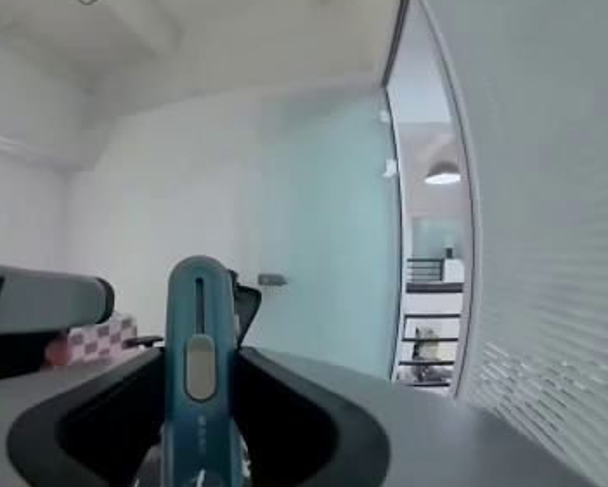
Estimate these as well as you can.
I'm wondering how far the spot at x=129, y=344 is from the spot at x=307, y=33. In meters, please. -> 2.844 meters
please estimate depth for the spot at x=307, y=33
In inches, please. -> 78.6 inches
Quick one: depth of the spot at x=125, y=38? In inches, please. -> 72.5 inches
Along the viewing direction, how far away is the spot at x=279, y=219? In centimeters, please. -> 189.6 centimeters
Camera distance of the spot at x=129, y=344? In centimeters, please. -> 130.6 centimeters
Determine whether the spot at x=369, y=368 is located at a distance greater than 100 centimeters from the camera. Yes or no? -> yes
